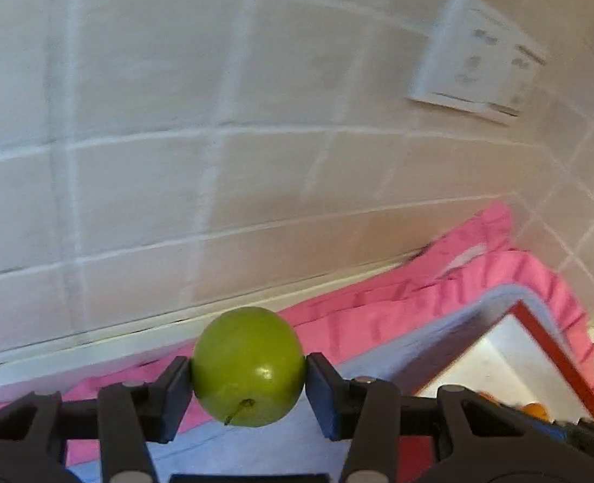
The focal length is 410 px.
**How far from the camera would you say the point at (351,175) is? (Unit: mm) Number only.**
281

**closer one? the point at (127,297) / the point at (172,114)**
point at (172,114)

**Which one is more distant from the lens: the point at (299,191) or the point at (119,124)?**
point at (299,191)

**Please compute the straight-line distance between the point at (370,250) and the point at (127,297). (Unit: mm) Number only.**
222

**How far away from the viewer does the point at (10,77) sit? (Unit: mm) Number only.**
118

**If I'm looking through this camera, how far away is the point at (370,250)? (Unit: mm) Number only.**
376

